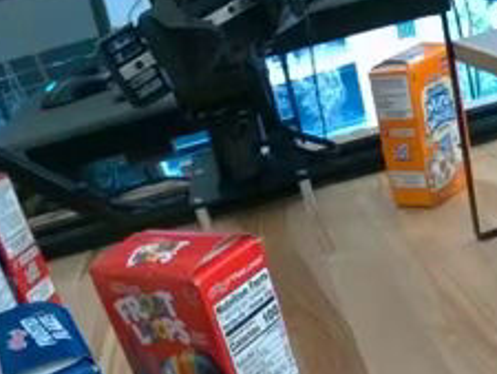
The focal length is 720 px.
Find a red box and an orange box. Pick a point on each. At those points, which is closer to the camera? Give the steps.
Red box: at (182, 282), depth: about 28.9 cm
Orange box: at (414, 98), depth: about 58.2 cm
Compare the depths: 28.9 < 58.2
Closer to the camera: red box
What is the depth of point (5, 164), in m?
0.687
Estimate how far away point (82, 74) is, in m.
1.367
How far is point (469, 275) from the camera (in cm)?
49.9
